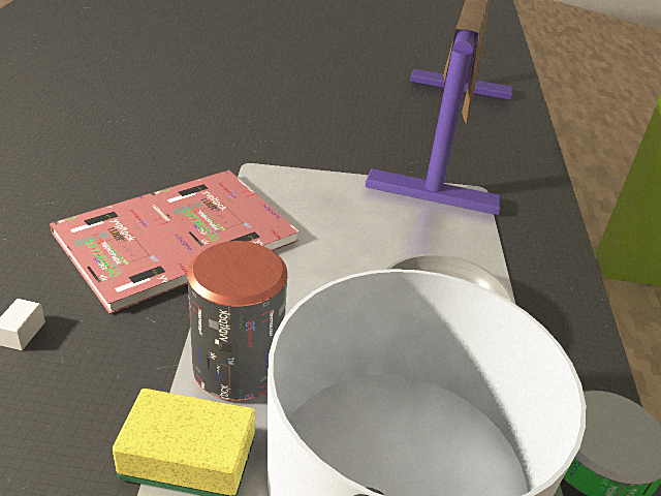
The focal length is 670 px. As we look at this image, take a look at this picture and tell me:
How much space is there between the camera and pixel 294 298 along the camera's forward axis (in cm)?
64.3

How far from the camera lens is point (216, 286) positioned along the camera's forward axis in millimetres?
481

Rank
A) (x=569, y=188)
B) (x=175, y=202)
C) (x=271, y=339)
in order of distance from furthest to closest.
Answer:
(x=569, y=188)
(x=175, y=202)
(x=271, y=339)

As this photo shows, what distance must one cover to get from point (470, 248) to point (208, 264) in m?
0.335

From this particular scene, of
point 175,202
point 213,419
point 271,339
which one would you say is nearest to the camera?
point 213,419

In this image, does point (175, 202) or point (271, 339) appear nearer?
point (271, 339)

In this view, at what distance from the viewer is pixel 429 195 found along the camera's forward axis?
2.605 feet

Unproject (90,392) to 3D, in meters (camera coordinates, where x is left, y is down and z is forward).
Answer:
(0.191, 0.115, 0.537)

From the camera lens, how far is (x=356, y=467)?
49.6 cm

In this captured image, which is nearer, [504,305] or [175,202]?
[504,305]

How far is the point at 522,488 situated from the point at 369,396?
134 mm

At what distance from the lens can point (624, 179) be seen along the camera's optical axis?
85.69 inches

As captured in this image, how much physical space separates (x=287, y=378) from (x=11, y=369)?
0.235 metres

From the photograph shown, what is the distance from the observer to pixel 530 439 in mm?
495

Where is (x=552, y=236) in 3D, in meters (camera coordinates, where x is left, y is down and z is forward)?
(-0.252, -0.014, 0.767)

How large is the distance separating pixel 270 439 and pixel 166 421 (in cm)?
8.6

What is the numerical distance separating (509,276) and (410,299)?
220 mm

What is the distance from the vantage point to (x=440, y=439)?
1.712 feet

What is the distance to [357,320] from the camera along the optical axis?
1.721 feet

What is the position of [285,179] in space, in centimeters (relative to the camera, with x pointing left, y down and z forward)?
(5.4, -8.3, 81.1)

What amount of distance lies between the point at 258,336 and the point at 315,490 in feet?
0.473

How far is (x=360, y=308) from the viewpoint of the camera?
1.698ft
